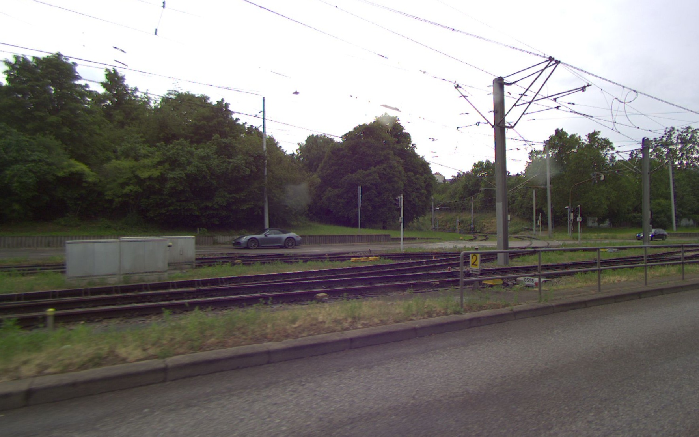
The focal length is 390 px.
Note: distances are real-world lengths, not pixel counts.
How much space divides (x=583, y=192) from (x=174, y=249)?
208 ft

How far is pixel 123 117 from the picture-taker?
39.8 meters

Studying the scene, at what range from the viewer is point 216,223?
3008cm

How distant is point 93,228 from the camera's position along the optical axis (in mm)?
24156

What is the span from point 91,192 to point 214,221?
800cm

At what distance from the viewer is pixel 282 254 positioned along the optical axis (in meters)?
17.7

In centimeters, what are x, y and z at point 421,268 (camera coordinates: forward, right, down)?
(1166, 217, 146)

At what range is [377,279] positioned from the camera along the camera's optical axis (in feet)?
34.9

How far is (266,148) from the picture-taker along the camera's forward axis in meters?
31.7

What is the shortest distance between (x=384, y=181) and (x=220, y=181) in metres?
18.7

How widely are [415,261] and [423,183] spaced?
34.4m

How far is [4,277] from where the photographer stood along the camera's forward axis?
10.3 metres

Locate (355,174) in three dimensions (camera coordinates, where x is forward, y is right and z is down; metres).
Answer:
(40.50, 0.59, -4.35)

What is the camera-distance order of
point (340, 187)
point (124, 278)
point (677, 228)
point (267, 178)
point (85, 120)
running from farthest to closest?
point (677, 228) > point (340, 187) > point (85, 120) > point (267, 178) > point (124, 278)

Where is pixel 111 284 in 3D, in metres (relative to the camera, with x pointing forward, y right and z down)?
(8.87, -5.38, 1.44)

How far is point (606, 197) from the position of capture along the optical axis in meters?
59.8

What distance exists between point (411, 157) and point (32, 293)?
1688 inches

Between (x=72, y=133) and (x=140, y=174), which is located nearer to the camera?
(x=140, y=174)

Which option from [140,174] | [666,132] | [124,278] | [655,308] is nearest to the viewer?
[655,308]

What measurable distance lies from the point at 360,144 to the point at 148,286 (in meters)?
35.3

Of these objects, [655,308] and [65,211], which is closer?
[655,308]

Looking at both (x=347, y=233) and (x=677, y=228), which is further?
(x=677, y=228)

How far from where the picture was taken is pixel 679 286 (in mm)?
9089
